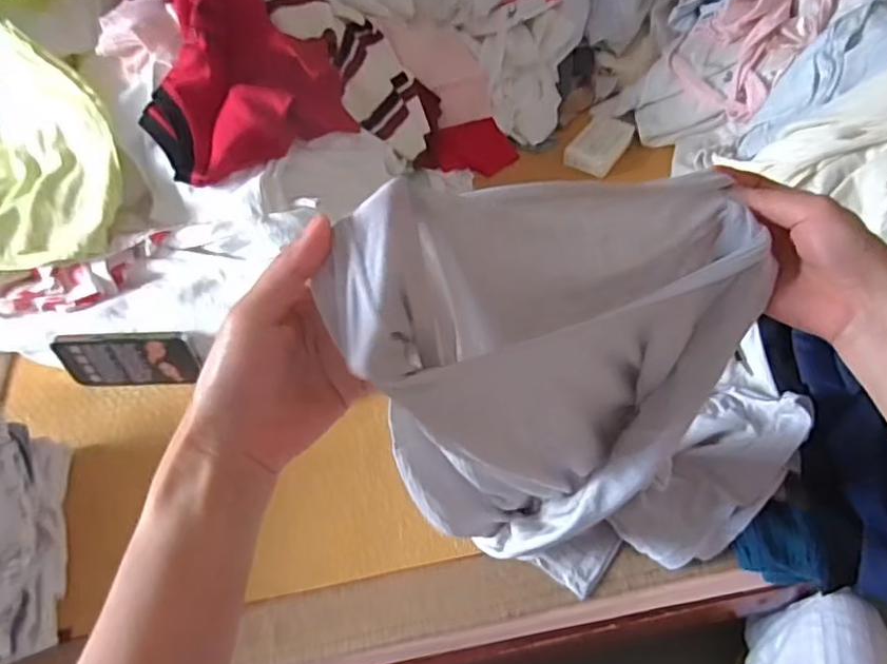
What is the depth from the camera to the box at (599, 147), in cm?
90.8
